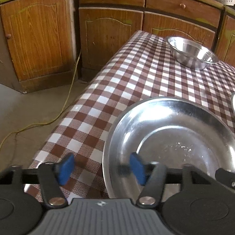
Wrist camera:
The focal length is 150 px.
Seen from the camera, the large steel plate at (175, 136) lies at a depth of 20.8 cm.
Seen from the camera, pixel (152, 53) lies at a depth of 40.2 cm.
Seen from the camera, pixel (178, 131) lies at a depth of 21.7 cm.
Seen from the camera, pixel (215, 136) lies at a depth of 20.5 cm.
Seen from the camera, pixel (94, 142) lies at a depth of 18.3 cm.
